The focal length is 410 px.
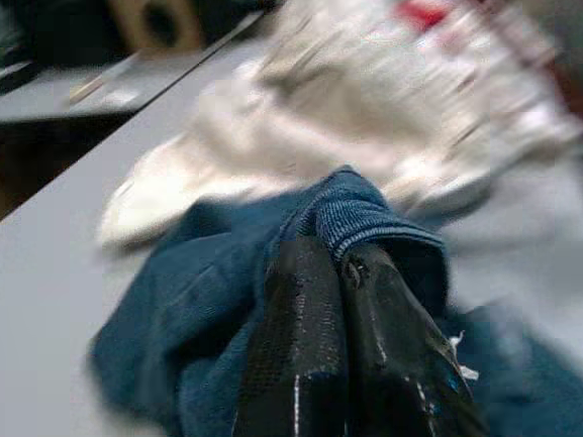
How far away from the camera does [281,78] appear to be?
21.05 inches

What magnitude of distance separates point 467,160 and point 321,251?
328 mm

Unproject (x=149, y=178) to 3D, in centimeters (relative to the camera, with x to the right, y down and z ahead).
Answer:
(-18.1, -5.0, 52.6)

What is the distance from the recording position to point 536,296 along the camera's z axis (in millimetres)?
299

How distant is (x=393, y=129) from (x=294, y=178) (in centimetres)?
12.0

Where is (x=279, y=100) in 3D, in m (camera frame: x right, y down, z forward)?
(-0.015, -0.153, 0.541)

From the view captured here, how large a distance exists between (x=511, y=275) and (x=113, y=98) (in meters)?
0.876

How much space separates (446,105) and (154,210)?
1.101ft

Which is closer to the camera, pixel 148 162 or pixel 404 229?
pixel 404 229

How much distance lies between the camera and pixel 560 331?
0.272 meters

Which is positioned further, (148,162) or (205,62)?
(205,62)

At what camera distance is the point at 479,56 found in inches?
22.66

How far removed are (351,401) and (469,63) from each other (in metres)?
0.529

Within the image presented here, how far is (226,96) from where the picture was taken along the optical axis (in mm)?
546

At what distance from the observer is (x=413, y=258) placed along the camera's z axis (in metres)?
0.103

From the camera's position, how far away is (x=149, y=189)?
1.643 ft

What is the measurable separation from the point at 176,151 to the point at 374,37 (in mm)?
293

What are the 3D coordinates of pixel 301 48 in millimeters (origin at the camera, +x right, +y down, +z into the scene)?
(13, -209, 510)

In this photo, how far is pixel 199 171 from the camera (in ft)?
1.747

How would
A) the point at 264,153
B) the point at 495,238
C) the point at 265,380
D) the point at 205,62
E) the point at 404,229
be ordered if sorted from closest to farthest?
the point at 265,380 < the point at 404,229 < the point at 495,238 < the point at 264,153 < the point at 205,62

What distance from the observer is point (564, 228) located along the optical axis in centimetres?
34.6

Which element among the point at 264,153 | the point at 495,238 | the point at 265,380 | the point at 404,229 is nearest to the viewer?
the point at 265,380
